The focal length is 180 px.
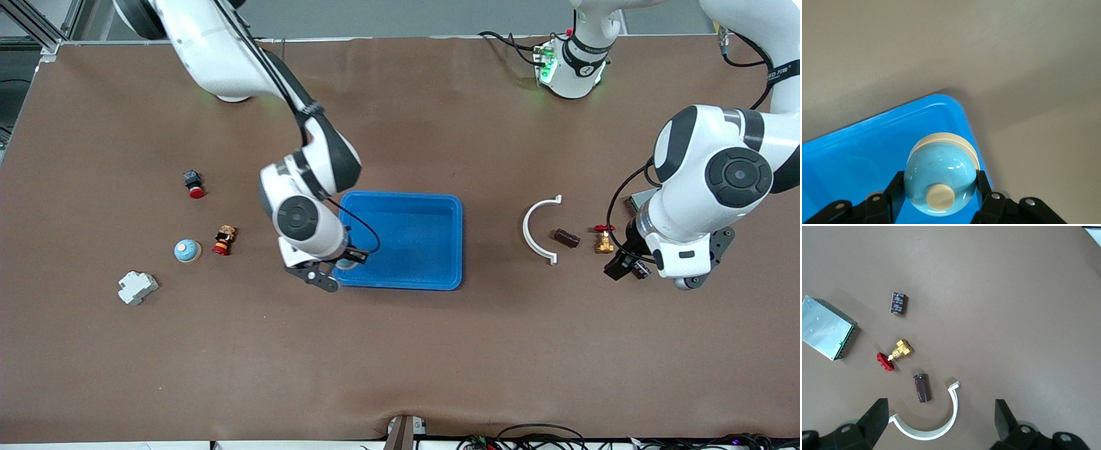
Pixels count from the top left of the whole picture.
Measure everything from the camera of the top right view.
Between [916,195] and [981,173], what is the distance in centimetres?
5.3

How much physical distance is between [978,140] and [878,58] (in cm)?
19.1

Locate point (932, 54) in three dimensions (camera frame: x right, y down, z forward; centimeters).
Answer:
(-2.8, -8.1, 25.0)

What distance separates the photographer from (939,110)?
0.269m

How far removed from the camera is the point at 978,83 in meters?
0.261

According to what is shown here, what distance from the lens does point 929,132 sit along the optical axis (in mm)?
279

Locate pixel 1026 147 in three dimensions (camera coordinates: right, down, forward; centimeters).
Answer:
(11.8, 5.5, 28.7)

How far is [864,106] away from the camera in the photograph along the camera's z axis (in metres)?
0.270

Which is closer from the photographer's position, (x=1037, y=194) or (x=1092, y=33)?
(x=1092, y=33)

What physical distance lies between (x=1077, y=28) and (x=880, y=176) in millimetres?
367

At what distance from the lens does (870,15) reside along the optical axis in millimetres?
238

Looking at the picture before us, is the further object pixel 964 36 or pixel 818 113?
pixel 818 113

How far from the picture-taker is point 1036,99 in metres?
0.267

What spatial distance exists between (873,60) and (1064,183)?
14.26 inches

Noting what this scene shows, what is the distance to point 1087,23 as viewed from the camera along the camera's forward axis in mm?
239

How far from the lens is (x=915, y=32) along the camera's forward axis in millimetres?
243
